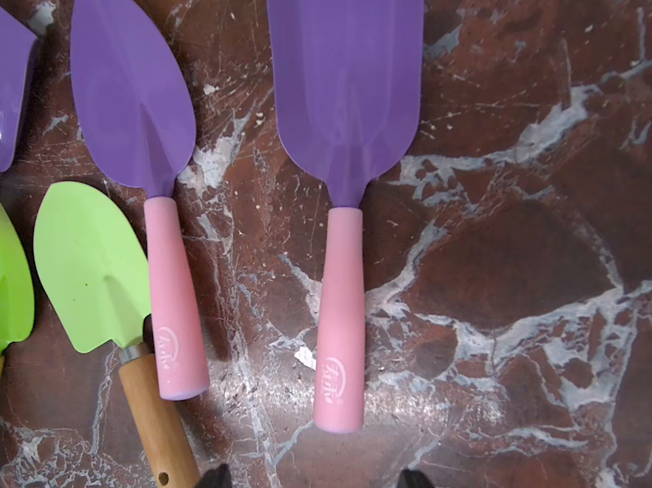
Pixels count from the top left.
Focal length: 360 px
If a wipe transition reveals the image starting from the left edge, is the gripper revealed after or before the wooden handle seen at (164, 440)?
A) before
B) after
B
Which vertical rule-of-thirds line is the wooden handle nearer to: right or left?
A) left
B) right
A
